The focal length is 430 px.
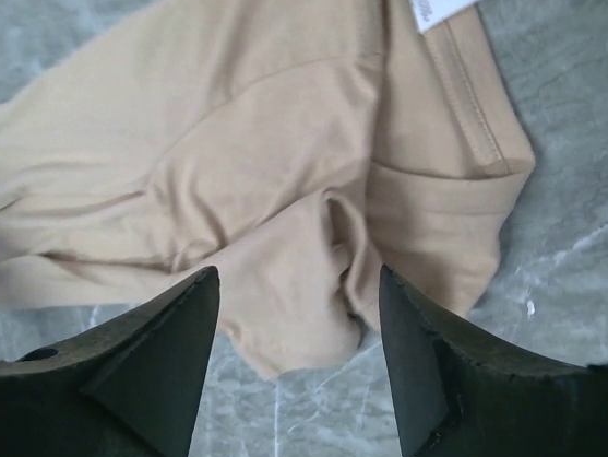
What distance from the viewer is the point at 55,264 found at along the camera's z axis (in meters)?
0.485

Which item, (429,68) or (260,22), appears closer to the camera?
(429,68)

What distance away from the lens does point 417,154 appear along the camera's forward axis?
0.743 ft

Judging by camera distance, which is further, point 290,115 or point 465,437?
point 290,115

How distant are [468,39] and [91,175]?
0.339m

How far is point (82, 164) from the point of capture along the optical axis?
39.7 centimetres

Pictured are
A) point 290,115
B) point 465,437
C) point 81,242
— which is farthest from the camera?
point 81,242

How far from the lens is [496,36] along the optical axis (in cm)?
19.0

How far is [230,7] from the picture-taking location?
0.262m

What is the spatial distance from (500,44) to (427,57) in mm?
34

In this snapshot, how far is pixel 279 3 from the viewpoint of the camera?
244mm

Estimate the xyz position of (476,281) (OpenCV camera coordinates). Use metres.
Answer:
(0.092, 0.028, 0.226)

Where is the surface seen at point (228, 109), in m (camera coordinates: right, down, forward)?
(-0.050, -0.079, 0.286)

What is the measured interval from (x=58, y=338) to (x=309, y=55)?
20.01 inches

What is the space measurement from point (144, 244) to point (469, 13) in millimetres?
310

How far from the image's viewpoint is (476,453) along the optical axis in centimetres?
6.3

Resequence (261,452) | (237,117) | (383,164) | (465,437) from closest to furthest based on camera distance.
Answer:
(465,437)
(383,164)
(237,117)
(261,452)

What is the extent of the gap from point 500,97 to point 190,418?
18.4 cm

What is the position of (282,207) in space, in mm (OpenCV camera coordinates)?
(-15, -14, 288)

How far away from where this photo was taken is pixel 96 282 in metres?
0.451

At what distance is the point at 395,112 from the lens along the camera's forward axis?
22.6 centimetres

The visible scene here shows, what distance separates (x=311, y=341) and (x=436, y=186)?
0.138 meters

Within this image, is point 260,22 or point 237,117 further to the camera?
point 237,117
